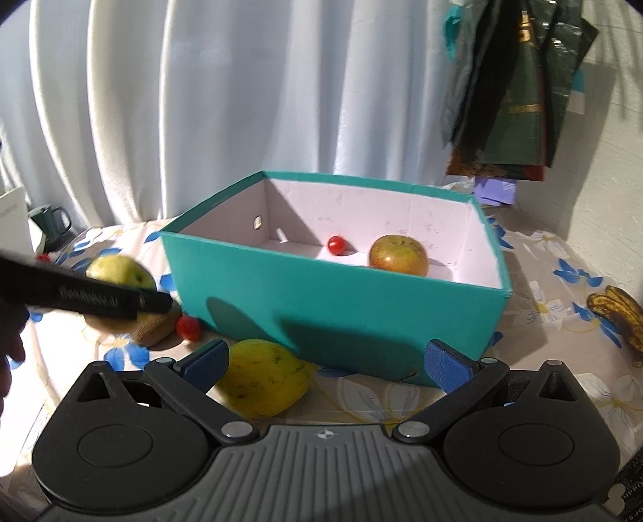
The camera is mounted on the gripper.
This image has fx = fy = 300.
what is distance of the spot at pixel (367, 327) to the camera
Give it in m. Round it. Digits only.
0.22
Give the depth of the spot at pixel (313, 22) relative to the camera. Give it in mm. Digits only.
402
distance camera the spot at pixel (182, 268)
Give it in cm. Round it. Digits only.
25
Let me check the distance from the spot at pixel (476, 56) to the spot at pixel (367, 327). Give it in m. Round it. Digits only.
0.37
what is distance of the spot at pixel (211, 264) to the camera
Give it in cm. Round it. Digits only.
23
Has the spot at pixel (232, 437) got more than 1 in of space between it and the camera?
Yes.
